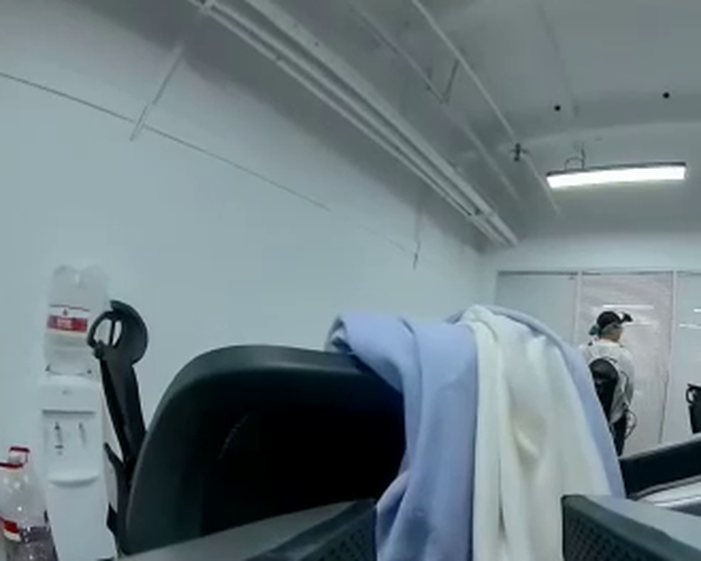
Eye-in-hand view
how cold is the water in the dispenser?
Can't tell the water's temperature from a photo.

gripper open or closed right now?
Looks open.

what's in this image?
Blue and cream fabric hangs near a black chair in a white-walled room, with a water dispenser on the left and a person in a black cap in the background.

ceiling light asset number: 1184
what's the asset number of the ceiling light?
The ceiling light's asset number is 1184.

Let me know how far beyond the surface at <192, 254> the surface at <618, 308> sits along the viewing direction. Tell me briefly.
Estimated 0.70 m.

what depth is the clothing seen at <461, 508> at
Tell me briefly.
Roughly 0.09 m.

